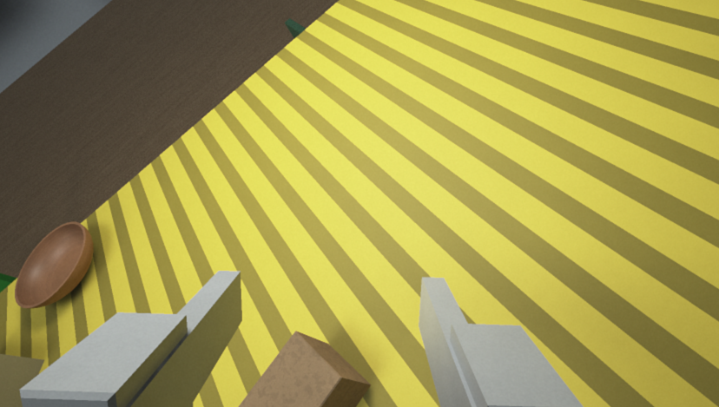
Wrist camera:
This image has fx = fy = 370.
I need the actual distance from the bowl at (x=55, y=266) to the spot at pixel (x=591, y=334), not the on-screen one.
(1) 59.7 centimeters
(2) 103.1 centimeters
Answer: 1
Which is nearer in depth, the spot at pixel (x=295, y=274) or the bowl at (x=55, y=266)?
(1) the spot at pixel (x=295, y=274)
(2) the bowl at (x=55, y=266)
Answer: 1
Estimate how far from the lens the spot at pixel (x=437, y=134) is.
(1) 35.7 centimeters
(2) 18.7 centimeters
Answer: 1
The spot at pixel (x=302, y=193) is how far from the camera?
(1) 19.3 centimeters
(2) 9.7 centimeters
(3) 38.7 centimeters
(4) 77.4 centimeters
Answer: 3
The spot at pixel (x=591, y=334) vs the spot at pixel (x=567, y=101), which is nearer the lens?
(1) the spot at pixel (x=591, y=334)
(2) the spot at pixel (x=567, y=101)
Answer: 1
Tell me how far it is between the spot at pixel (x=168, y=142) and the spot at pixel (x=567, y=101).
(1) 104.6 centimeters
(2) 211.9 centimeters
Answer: 2
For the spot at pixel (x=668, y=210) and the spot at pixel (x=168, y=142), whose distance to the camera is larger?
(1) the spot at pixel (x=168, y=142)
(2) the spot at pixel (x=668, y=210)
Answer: 1
